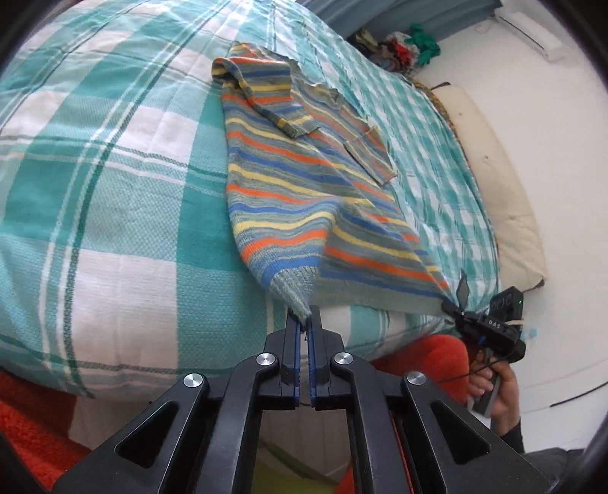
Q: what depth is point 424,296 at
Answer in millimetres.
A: Around 308 millimetres.
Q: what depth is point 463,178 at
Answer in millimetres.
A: Around 1058 millimetres.
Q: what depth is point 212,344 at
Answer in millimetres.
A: Around 146 millimetres.
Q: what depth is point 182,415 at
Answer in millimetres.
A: Around 50 millimetres.
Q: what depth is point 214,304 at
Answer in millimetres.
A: Around 156 millimetres.
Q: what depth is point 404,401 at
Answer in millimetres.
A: Around 62 millimetres.
